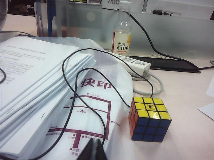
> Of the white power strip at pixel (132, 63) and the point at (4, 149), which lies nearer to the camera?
the point at (4, 149)
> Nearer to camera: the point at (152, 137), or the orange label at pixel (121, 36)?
the point at (152, 137)
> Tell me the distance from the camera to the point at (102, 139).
0.247 meters
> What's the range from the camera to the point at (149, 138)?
0.271 meters
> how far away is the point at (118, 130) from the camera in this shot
0.278 meters
